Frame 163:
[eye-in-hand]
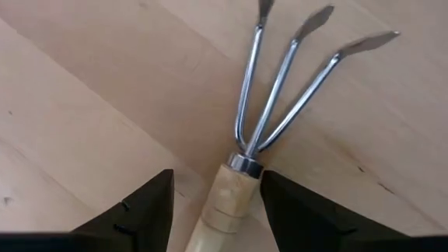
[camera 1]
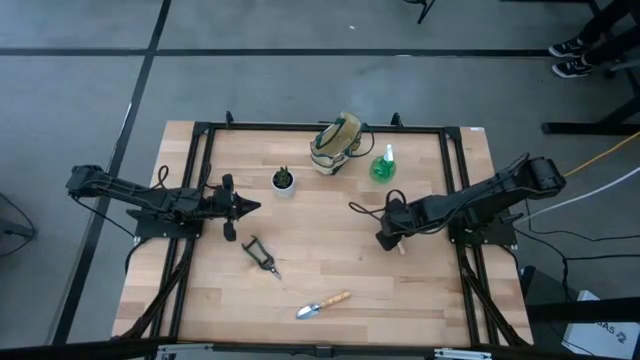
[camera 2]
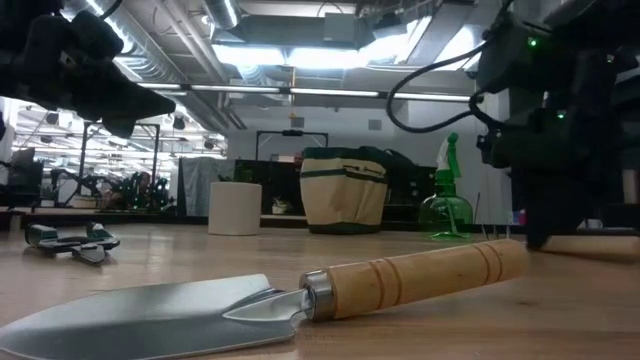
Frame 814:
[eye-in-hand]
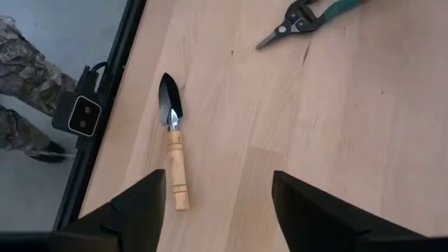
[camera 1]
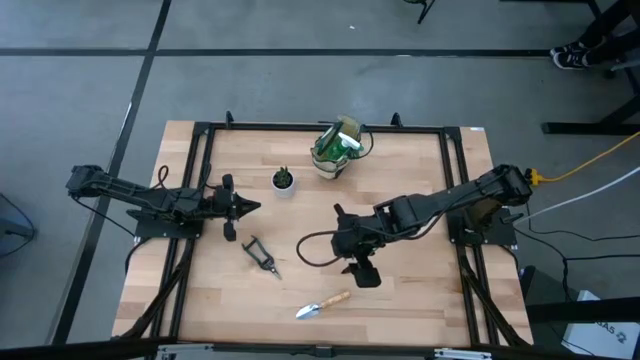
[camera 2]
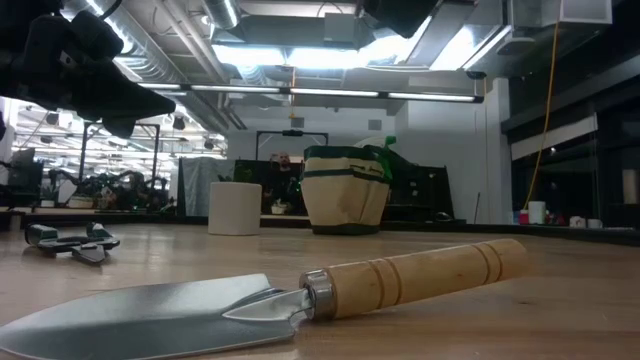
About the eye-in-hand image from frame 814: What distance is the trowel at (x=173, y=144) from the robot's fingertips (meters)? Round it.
About 0.19 m.
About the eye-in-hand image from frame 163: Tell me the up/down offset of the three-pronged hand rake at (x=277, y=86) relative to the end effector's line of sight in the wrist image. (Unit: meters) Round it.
0.04 m up.
